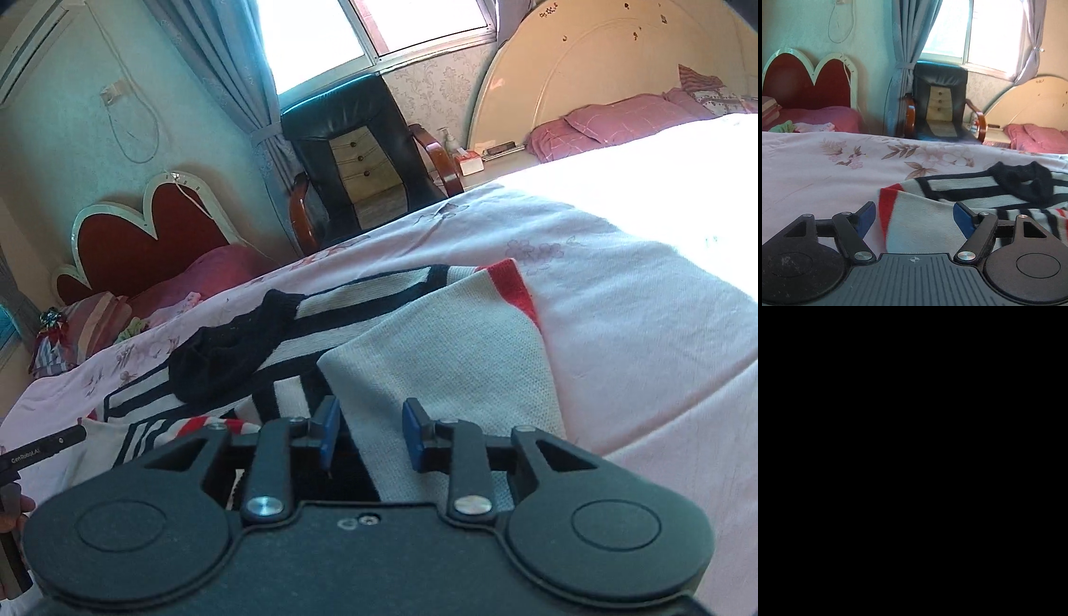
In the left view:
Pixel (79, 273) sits 161.5 centimetres from the camera.
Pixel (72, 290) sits 167.1 centimetres from the camera.
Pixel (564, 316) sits 19.0 centimetres from the camera.
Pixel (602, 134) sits 103.9 centimetres from the camera.
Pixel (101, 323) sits 138.0 centimetres from the camera.
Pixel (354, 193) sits 138.5 centimetres from the camera.
